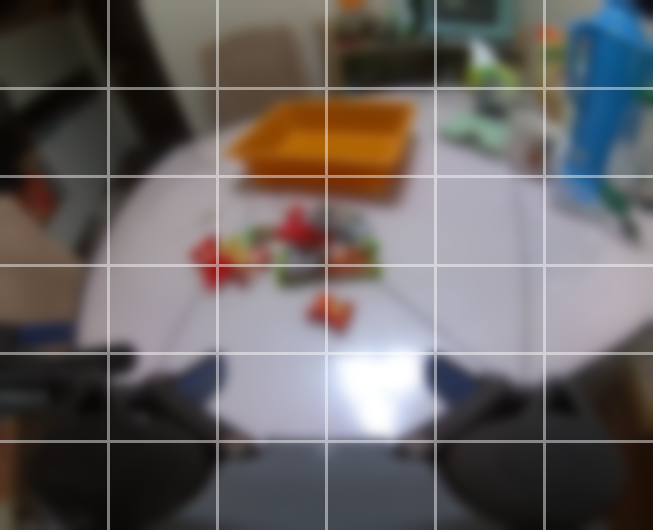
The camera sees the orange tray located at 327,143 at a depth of 53 cm.
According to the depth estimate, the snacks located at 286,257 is 34 cm from the camera.
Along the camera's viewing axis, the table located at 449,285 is 31 cm out.
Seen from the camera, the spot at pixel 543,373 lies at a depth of 24 cm.
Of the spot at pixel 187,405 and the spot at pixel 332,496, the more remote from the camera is the spot at pixel 187,405.
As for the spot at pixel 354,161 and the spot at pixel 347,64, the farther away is the spot at pixel 347,64.
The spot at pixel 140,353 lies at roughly 33 cm from the camera.
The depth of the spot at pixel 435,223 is 37 cm.
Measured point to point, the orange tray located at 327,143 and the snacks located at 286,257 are 30 cm apart.
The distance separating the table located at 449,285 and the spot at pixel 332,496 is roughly 30 cm.
